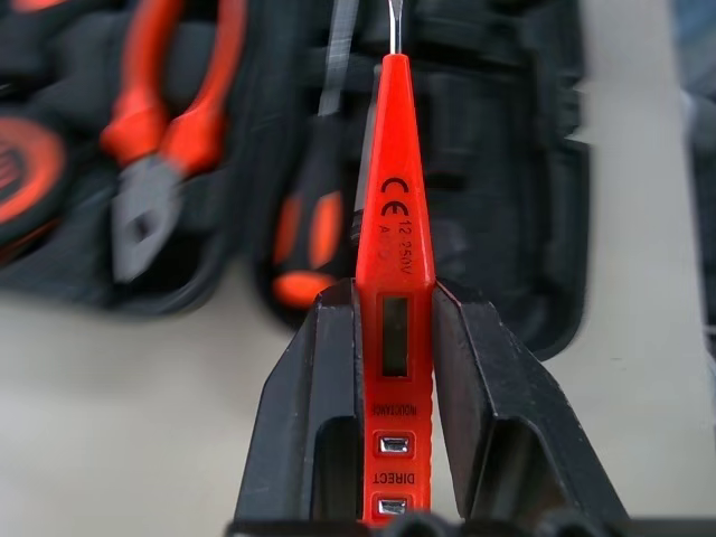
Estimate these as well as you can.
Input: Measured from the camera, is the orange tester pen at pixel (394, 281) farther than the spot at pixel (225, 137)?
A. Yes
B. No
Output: B. No
